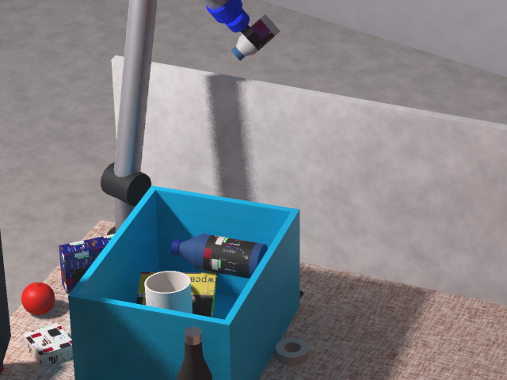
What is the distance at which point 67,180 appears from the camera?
5.65 m

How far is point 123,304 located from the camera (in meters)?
3.15

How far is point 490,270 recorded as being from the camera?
363.0 cm

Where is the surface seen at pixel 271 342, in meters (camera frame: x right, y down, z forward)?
(0.033, 0.284, 3.367)

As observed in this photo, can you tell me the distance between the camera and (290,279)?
342.9 cm

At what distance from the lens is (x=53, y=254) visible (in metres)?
5.29

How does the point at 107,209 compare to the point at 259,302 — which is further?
the point at 107,209

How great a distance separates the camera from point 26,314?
351.9cm

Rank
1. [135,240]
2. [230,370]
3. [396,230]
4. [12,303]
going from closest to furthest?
[230,370] → [135,240] → [396,230] → [12,303]

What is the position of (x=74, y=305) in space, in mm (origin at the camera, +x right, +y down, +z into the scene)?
(-315, 204, 3184)

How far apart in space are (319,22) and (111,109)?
3.187 feet

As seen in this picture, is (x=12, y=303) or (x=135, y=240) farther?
(x=12, y=303)

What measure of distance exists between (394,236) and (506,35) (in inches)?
102.38

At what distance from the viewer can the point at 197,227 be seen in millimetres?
3499

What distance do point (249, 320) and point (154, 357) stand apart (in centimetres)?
18.0

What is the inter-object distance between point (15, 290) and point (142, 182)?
1599 millimetres

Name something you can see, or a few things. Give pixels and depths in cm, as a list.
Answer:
- bottle (221, 254): 331.9 cm

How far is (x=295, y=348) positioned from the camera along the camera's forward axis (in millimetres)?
3398
